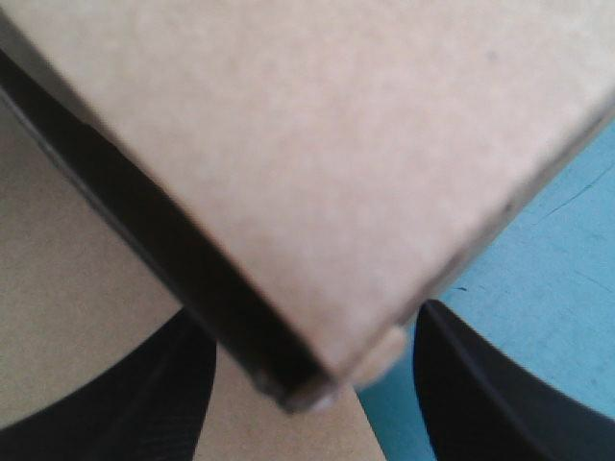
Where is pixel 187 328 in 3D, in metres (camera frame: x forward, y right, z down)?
(0.101, -0.025, 0.026)

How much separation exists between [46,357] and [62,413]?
7.96 inches

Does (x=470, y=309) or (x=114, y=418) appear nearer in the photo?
(x=114, y=418)

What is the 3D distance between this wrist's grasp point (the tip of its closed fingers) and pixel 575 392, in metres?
0.160

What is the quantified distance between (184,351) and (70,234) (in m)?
0.196

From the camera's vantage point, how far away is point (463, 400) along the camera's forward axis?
88mm

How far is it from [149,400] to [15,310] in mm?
218

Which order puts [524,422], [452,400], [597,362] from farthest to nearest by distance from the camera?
[597,362], [452,400], [524,422]

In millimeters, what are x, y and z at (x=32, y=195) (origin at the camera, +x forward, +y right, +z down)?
(270, -155, -7)

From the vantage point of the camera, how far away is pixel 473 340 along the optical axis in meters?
0.097

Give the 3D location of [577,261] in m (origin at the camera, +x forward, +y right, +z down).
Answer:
(0.231, 0.130, 0.026)

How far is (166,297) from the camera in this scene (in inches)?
9.68

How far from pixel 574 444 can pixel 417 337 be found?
54 millimetres

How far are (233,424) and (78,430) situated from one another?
6.78 inches

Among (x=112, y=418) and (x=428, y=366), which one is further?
(x=428, y=366)

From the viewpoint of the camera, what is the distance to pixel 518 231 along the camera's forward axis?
23.8cm

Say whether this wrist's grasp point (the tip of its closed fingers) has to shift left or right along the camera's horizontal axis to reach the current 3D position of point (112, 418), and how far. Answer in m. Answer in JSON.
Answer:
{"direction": "left", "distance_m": 0.029}

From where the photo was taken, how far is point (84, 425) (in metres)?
0.067

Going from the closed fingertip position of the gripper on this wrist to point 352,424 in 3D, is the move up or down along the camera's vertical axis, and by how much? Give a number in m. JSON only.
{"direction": "down", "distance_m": 0.066}

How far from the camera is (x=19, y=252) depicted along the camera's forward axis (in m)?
0.262

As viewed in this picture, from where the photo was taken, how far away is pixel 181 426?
0.312ft

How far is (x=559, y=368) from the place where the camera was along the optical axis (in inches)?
8.61

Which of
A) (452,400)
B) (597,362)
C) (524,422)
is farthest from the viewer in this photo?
(597,362)

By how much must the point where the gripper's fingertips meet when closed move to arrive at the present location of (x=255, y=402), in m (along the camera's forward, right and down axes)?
(0.102, -0.026, 0.059)

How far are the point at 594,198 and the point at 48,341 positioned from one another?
285mm

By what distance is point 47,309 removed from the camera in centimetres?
25.0

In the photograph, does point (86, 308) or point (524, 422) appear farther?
point (86, 308)
